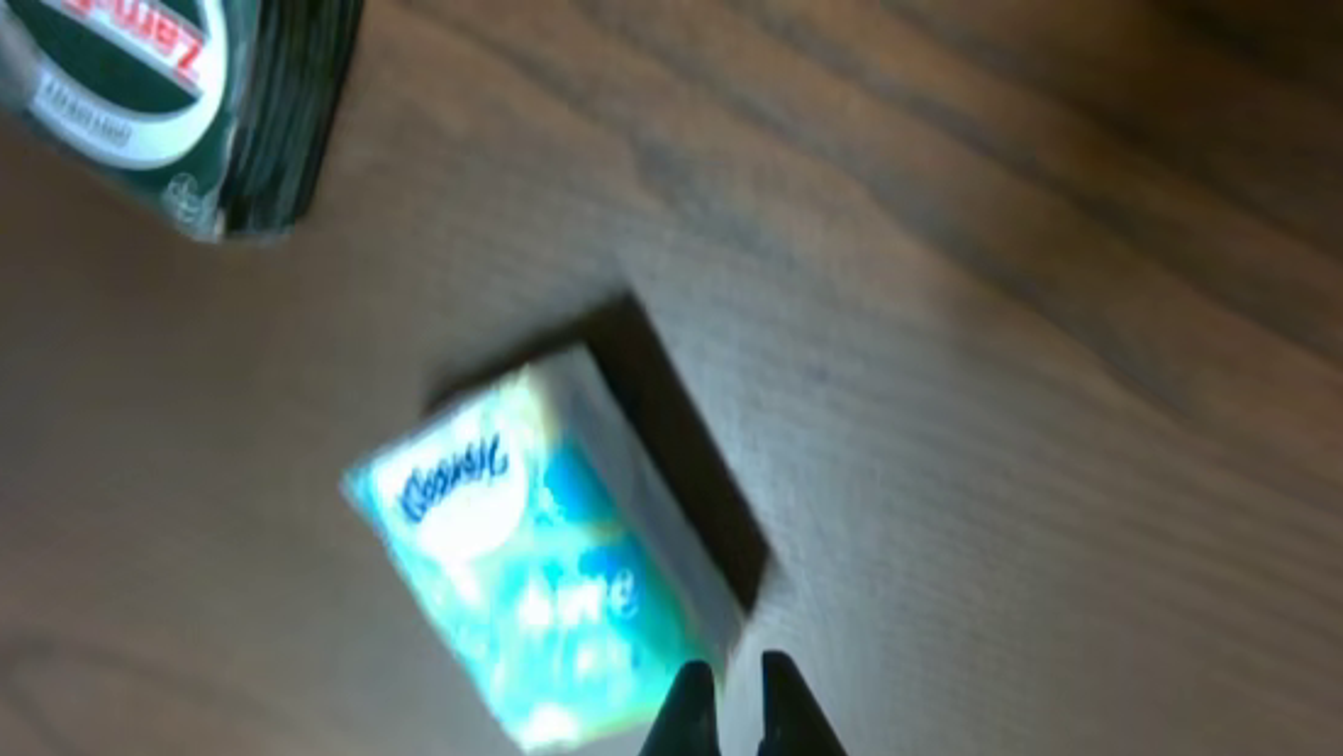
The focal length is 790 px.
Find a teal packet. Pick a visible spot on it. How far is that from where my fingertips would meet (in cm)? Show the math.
Where the fingertips would meet: at (715, 725), depth ≈ 9.5 cm
Teal packet: at (574, 596), depth ≈ 14.7 cm
Forward = object depth - fingertip depth = 14.7 - 9.5 = 5.2 cm
Right of the fingertips ≈ -2.6 cm
Down from the fingertips ≈ -0.5 cm
Distance = √(forward² + right² + down²) = √(5.2² + (-2.6)² + (-0.5)²) = 5.8 cm
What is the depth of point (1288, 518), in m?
0.142
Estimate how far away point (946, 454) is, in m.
0.154
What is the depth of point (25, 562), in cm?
23.6
